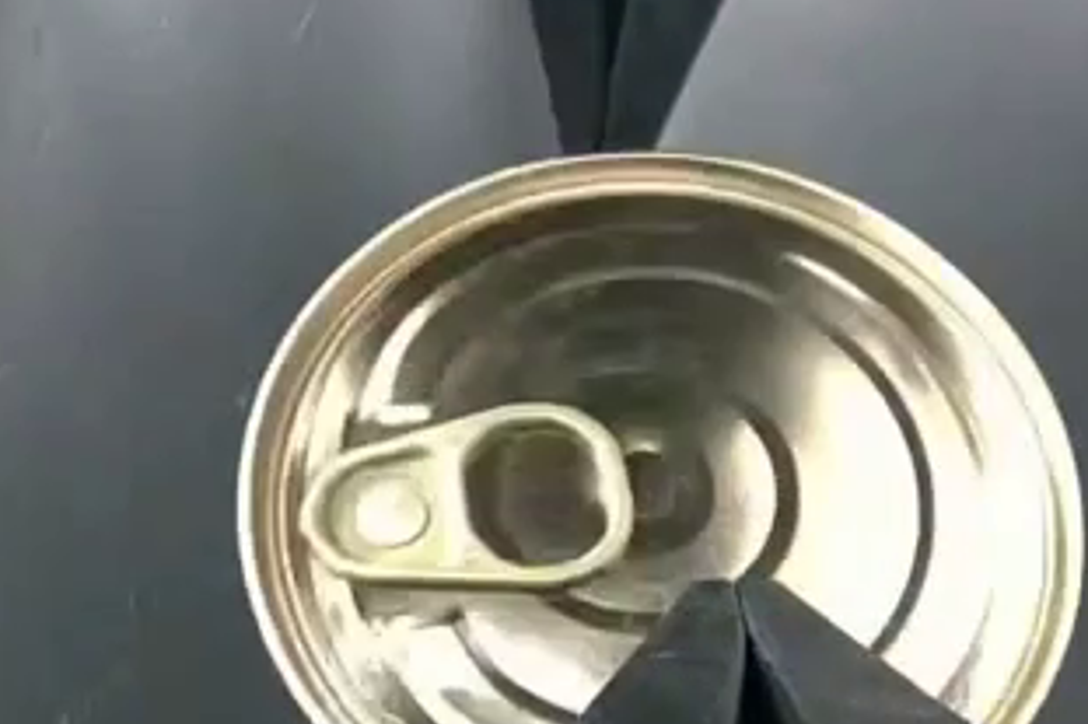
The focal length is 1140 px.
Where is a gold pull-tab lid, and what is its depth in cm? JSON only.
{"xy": [390, 519], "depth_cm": 11.5}
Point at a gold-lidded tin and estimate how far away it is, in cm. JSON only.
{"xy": [676, 295], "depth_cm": 12.7}
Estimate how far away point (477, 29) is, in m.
0.20
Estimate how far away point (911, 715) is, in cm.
7.7
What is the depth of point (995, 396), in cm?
12.0
